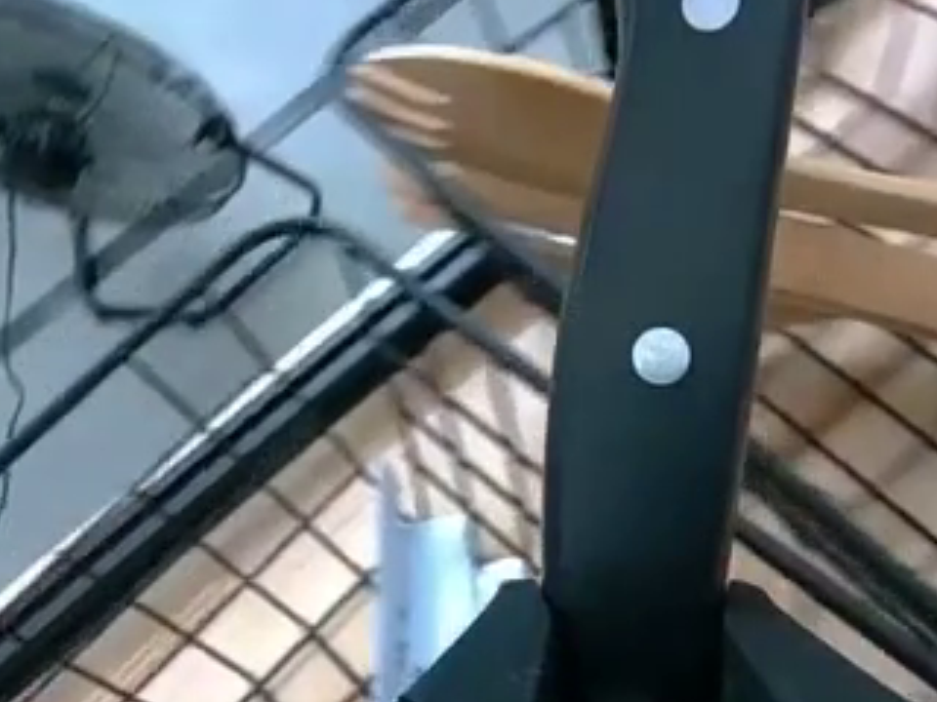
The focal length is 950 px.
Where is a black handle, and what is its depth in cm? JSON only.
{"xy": [660, 326], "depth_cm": 9.5}
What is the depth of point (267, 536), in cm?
34.9
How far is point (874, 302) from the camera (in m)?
0.279
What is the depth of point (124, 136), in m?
1.402
